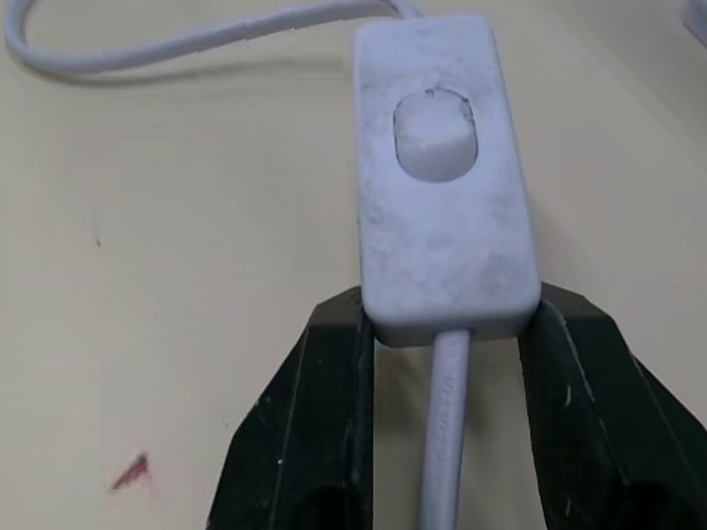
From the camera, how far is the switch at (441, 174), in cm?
about 8.7 centimetres
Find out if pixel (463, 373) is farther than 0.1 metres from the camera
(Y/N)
N
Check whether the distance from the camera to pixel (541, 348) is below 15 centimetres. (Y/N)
Y
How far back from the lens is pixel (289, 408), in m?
about 0.069 metres
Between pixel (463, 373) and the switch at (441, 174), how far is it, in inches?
about 1.1 inches
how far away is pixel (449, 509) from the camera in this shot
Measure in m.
about 0.074 metres
